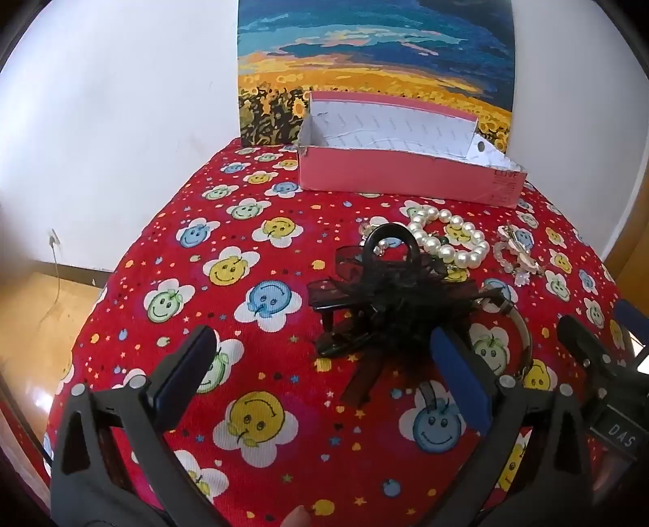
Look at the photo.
For this photo, is the spot at pixel x=319, y=142 or the open pink box at x=406, y=178 closer to the camera?
the open pink box at x=406, y=178

Guess how far the brown-strapped watch at x=523, y=328 is from the lens.
12.0 cm

Which one is closer up, the spot at pixel x=383, y=270 or the spot at pixel x=371, y=160?
the spot at pixel x=383, y=270

